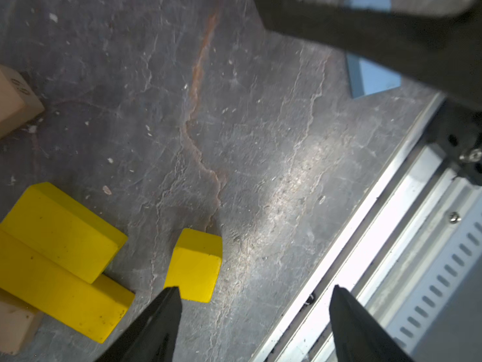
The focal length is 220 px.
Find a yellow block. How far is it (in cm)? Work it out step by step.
Pixel: (196, 255)
Endpoints: (171, 259), (218, 272)
Span in the image = √((218 − 171)² + (272 − 259)²) = 49 px
True span ≈ 2.9 cm
Distance from the camera = focal length × true span / span in the image = 220 × 2.9 / 49 = 13.0 cm
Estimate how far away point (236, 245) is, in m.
0.163
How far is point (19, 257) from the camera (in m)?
0.129
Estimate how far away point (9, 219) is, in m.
0.125
